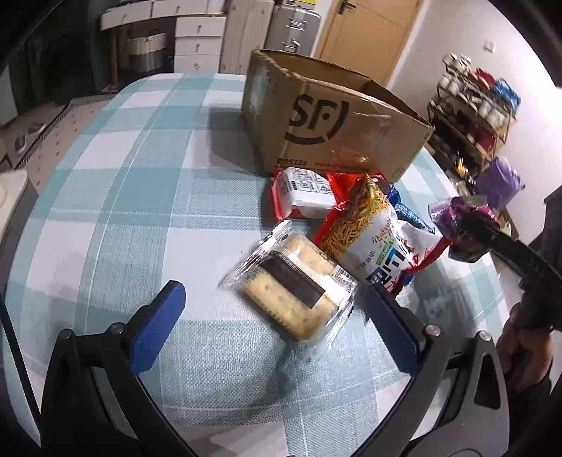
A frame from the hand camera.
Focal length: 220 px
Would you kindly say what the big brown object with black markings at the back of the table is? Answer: A cardboard box
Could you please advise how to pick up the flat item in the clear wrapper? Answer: Grip its edges gently, without squeezing hard
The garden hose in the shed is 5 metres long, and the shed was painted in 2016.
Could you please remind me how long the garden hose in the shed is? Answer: The garden hose in the shed is 5 metres long.
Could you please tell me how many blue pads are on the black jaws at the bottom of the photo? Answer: Two blue pads
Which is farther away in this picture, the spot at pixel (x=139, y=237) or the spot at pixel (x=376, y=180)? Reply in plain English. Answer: The more distant is the spot at pixel (x=376, y=180).
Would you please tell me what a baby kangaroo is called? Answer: A joey
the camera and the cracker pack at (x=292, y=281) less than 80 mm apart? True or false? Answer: False
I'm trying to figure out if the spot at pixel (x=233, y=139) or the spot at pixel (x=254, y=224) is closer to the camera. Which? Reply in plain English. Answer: The spot at pixel (x=254, y=224), by the look of it.
